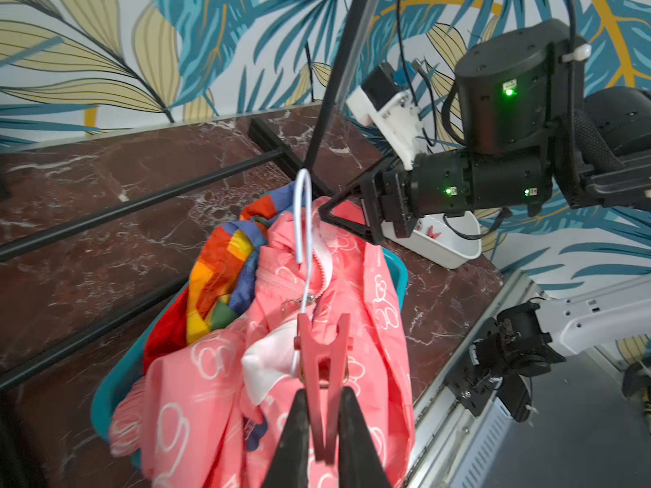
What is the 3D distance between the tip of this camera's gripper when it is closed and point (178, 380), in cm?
15.6

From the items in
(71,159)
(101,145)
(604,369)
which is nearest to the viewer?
(71,159)

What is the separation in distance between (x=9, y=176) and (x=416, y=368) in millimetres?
734

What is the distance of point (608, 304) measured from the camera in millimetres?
351

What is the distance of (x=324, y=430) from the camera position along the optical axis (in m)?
0.083

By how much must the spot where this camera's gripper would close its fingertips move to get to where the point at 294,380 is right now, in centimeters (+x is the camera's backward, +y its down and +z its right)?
(-9.1, 3.7, -2.1)

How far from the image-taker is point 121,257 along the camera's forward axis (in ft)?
1.389

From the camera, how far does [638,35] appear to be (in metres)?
0.444

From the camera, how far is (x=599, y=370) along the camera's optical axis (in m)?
0.600

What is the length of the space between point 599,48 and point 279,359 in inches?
27.87

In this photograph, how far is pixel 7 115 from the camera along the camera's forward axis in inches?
18.04

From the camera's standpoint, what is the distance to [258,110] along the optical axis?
778 millimetres

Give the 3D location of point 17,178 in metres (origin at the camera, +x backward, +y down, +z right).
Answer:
(-0.438, -0.099, -0.499)

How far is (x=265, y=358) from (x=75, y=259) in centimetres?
37.4

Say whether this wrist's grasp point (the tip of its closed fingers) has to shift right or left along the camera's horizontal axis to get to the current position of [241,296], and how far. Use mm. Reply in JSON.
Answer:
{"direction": "left", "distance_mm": 100}

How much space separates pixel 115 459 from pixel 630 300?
629mm

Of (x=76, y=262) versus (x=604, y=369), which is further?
(x=604, y=369)

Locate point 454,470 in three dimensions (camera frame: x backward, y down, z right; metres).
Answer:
(-0.405, 0.313, 0.191)

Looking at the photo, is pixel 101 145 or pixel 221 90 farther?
pixel 221 90

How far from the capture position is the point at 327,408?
85 mm

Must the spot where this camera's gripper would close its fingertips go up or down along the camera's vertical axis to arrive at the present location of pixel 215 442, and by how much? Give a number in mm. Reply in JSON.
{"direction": "down", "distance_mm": 82}

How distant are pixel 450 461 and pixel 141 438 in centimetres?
42.0

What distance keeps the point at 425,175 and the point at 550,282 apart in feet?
2.105

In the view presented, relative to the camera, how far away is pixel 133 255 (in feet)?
1.414

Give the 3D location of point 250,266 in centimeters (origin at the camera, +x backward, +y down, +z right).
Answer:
(-34.1, 2.6, -9.4)

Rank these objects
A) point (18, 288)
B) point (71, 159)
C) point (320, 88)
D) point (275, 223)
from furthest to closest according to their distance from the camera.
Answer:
point (320, 88)
point (71, 159)
point (18, 288)
point (275, 223)

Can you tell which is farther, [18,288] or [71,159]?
[71,159]
